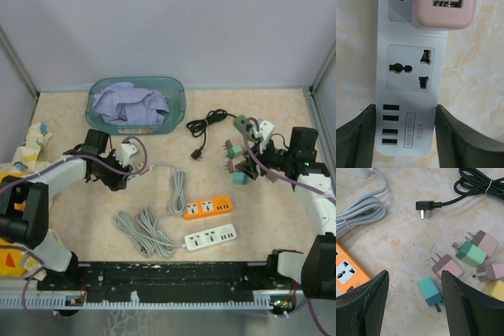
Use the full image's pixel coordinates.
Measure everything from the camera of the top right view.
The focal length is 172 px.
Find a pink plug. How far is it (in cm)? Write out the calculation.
Pixel: (443, 10)
Edges: (415, 10), (474, 10)
Size in the image = 474 − 415 = 59 px
Real size ≈ 2.7 cm
Distance = focal length × real size / size in the image = 172 × 2.7 / 59 = 7.9 cm
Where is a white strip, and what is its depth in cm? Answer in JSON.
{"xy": [409, 71], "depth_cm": 12.5}
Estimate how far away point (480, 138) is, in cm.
8.1
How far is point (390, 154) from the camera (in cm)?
14.6
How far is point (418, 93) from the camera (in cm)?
12.9
